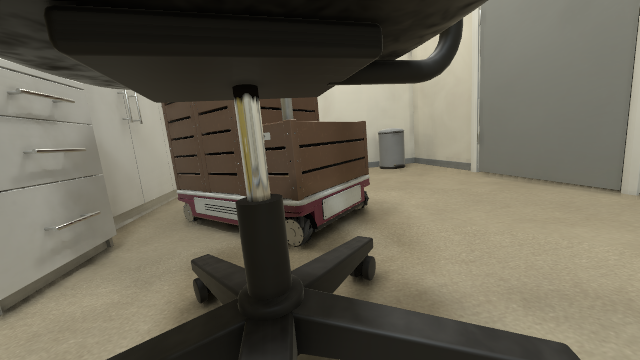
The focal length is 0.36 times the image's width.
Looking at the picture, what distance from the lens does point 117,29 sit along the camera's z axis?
0.535 ft

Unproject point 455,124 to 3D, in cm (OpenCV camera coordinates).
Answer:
(111.1, -45.5, 205.3)

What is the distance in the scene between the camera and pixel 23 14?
164 mm

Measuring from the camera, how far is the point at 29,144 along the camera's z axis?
664 millimetres

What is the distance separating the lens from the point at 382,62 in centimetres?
31.6

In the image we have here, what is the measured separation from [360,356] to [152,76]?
35.4 centimetres

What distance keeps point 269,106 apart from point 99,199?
0.695 metres

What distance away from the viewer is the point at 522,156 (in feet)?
4.920

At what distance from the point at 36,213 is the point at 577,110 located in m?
2.102

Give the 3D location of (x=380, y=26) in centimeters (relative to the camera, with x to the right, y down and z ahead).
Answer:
(5.3, -13.5, 22.0)

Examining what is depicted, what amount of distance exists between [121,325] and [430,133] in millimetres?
2503

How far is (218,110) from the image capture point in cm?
91.0

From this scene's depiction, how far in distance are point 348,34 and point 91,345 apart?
661 millimetres

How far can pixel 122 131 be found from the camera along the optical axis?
1.258 metres

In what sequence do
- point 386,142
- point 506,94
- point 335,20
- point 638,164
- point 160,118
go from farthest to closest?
1. point 386,142
2. point 160,118
3. point 506,94
4. point 638,164
5. point 335,20

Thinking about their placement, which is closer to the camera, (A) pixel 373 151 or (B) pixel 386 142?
(B) pixel 386 142

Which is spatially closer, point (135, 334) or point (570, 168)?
point (135, 334)

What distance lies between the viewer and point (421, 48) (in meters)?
2.393

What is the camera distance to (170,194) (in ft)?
5.868

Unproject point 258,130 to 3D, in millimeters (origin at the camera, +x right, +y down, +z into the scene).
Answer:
(-69, -56, 282)

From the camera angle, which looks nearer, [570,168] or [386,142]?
[570,168]

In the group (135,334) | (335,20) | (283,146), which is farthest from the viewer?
(283,146)
